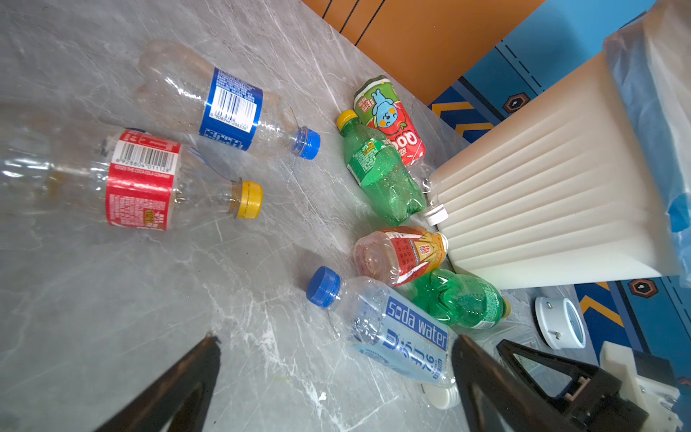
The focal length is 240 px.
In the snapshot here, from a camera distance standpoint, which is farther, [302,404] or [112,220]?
[302,404]

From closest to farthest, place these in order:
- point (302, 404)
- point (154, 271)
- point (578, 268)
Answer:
point (154, 271) → point (302, 404) → point (578, 268)

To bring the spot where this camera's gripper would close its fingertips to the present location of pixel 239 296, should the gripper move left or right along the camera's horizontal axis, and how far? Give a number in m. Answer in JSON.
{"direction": "left", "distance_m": 0.082}

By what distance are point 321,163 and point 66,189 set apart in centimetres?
22.2

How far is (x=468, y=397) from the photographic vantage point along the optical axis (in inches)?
3.33

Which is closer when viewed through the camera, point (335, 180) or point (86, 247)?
point (86, 247)

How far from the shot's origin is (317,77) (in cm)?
36.2

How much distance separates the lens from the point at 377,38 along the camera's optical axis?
45.1 cm

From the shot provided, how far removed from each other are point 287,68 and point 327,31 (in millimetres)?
144

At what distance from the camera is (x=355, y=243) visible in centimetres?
27.6

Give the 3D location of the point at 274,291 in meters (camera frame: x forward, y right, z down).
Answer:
(0.224, -0.058, 0.069)

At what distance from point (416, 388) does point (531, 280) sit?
7.31 inches

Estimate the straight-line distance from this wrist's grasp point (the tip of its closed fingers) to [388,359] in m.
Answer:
0.144

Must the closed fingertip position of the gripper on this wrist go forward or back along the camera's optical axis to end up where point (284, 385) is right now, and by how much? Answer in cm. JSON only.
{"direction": "forward", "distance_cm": 10.9}

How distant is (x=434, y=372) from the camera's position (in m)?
0.218

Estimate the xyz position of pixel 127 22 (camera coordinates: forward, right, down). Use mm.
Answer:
(238, -205, -175)

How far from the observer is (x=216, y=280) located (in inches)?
7.97

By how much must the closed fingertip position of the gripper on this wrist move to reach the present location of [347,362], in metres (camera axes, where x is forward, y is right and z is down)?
(0.144, 0.011, 0.087)

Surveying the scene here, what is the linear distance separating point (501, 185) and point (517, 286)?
127 millimetres

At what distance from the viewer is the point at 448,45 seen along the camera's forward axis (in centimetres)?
44.3

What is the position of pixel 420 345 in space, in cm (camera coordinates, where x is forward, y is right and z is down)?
(21.9, 7.5, 11.3)

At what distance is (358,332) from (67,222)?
22.6 cm

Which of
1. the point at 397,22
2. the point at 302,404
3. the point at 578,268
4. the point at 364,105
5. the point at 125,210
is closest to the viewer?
the point at 125,210

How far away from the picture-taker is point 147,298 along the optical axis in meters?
0.176

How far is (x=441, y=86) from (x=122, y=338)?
0.597 meters

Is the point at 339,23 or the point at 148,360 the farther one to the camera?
the point at 339,23

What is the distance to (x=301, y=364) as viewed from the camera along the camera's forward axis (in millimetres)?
215
